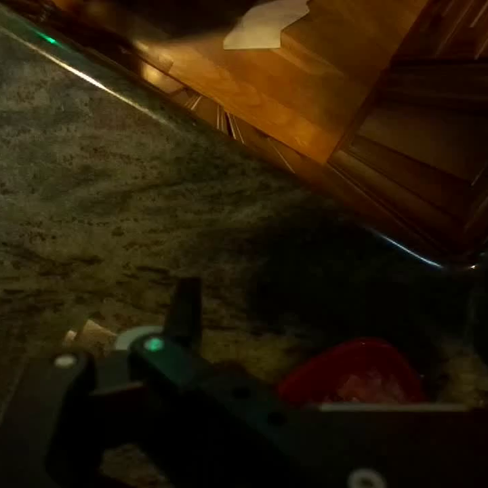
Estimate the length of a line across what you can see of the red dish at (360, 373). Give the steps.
Physical size ≈ 13.3 cm
Edges: (290, 372), (414, 369)
Size in pixels = √((414 - 290)² + (372 - 369)²) = 124 px
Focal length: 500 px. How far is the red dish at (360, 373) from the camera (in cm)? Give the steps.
Depth = focal length × physical size / size in pixels = 500 × 13.3 / 124 = 53.6 cm
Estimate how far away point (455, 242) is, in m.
0.57
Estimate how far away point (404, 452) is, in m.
0.08
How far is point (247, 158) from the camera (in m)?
0.46
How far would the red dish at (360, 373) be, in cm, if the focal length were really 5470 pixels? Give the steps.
Depth = focal length × physical size / size in pixels = 5470 × 13.3 / 124 = 586.7 cm
